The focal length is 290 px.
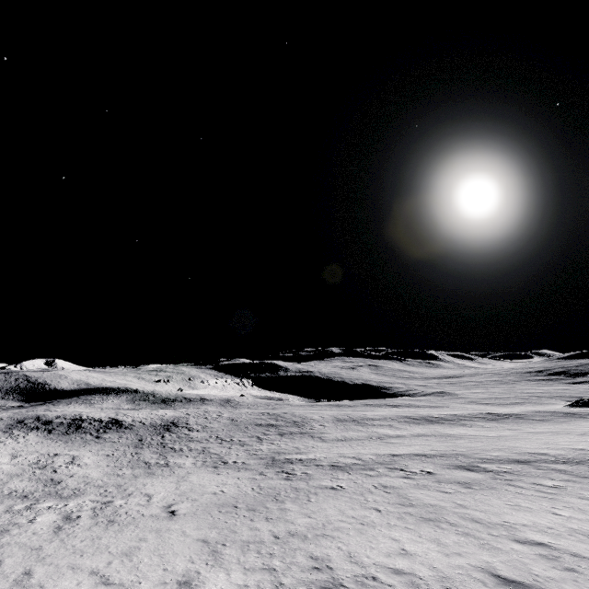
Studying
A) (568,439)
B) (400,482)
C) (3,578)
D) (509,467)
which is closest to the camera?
(3,578)

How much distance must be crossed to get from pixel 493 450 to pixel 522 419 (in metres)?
29.7

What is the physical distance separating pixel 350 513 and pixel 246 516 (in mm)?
4465

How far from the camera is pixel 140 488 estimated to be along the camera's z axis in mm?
19953

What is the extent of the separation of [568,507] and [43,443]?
162ft

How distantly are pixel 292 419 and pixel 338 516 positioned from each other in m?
40.6

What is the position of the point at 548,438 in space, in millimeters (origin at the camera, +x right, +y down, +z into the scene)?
(23555, 13380, 27359)

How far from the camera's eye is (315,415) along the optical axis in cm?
5441

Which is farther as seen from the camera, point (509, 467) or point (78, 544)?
point (509, 467)

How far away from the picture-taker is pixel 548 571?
751cm

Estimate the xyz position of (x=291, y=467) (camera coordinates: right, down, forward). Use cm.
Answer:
(-24, 1309, 2234)

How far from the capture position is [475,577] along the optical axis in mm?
7430

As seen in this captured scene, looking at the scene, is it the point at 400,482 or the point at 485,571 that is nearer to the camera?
the point at 485,571

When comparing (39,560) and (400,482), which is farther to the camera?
(400,482)

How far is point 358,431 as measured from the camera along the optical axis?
40.5m

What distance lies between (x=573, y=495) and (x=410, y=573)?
10218mm

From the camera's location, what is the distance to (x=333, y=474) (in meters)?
19.0

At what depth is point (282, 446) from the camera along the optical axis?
3206cm

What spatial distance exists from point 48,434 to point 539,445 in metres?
56.1

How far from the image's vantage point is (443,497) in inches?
525

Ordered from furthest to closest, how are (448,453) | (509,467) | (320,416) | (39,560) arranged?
(320,416) > (448,453) > (509,467) > (39,560)

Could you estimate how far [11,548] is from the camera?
1086 centimetres

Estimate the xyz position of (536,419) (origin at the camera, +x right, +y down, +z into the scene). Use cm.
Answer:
(3609, 1863, 4400)
